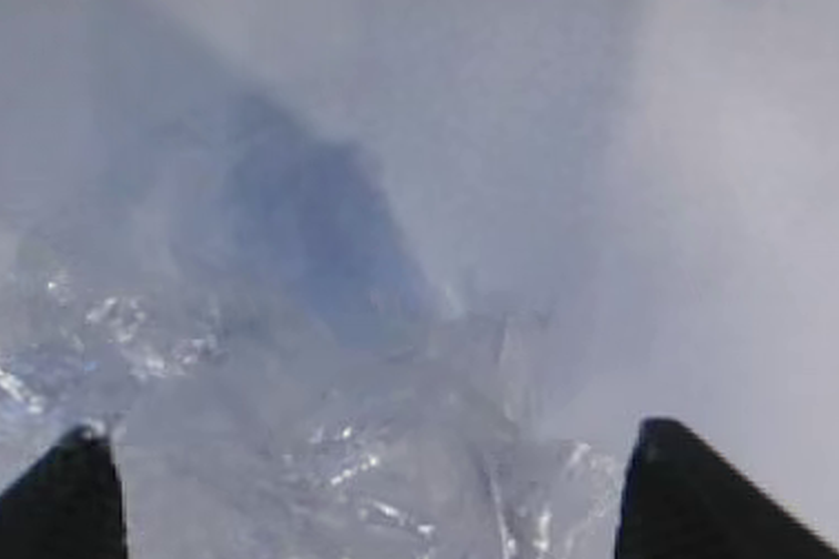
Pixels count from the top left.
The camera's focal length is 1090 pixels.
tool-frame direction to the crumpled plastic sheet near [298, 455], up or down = down
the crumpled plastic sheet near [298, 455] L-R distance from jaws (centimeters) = 1.0 to the left
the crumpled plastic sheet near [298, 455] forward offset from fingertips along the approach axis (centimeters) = 3.7
